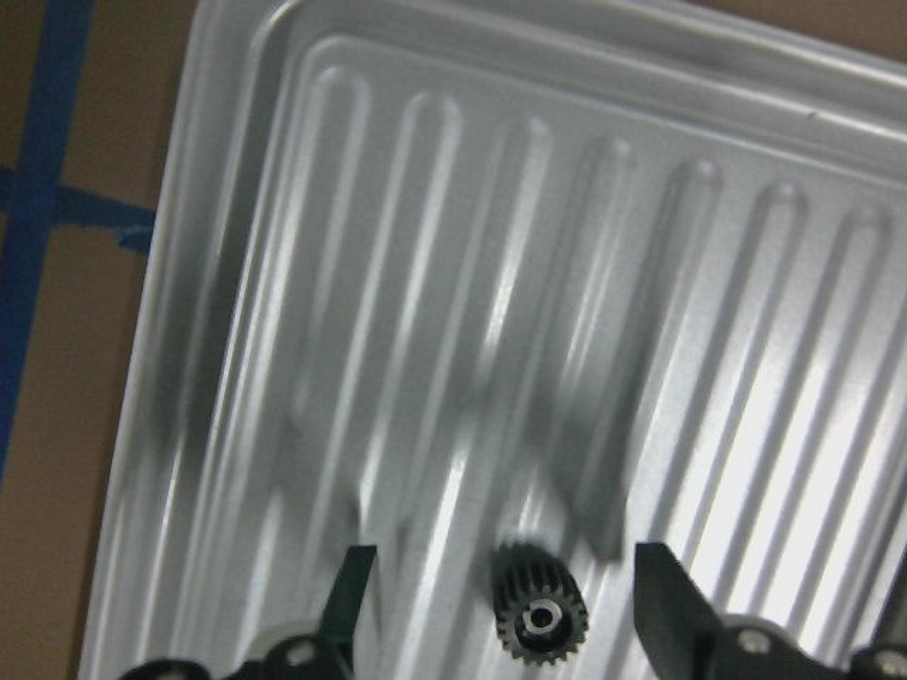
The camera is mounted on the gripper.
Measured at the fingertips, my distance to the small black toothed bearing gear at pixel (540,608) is 0.011 meters.
